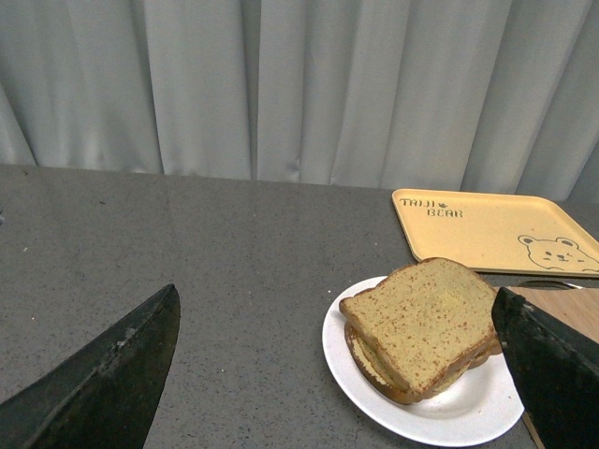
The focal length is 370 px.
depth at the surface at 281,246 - 0.56 m
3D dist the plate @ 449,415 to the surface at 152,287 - 0.36 m
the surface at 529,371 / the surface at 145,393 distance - 0.09 m
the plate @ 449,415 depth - 0.34 m
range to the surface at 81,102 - 0.68 m
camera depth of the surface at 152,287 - 0.47 m
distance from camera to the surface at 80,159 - 0.75 m
